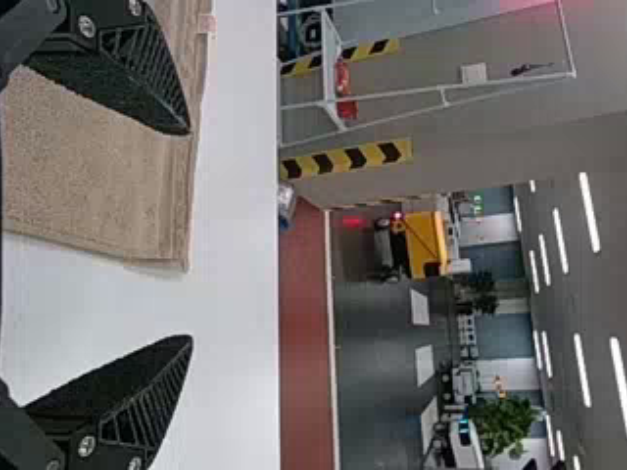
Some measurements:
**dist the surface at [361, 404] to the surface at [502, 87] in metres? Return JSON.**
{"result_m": 2.77}

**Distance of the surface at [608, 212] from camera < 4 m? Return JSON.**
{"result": false}

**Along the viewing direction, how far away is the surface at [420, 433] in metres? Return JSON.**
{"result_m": 5.86}

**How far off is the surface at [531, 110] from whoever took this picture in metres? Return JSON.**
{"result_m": 1.95}

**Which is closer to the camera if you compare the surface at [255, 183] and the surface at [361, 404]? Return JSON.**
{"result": "surface at [255, 183]"}

